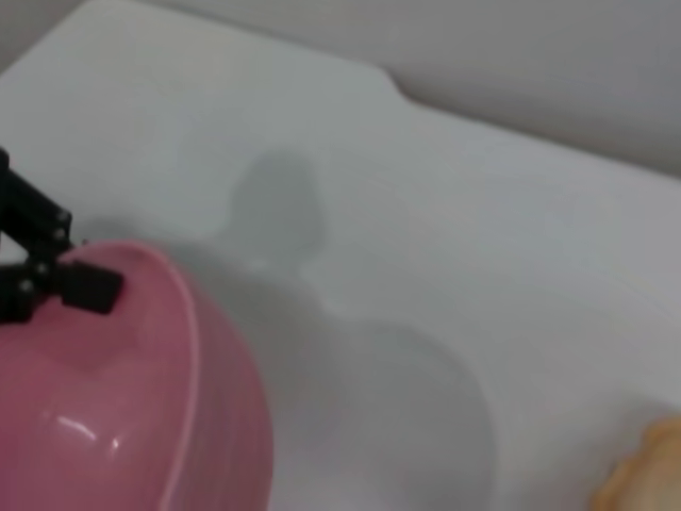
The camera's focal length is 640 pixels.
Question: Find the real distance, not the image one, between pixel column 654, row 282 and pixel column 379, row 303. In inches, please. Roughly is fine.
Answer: 6 inches

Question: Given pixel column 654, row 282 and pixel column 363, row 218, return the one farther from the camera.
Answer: pixel column 363, row 218

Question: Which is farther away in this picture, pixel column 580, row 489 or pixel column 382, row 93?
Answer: pixel column 382, row 93

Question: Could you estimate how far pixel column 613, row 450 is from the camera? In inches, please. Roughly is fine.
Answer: 11 inches

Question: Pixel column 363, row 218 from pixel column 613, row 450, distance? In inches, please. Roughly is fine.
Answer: 8 inches

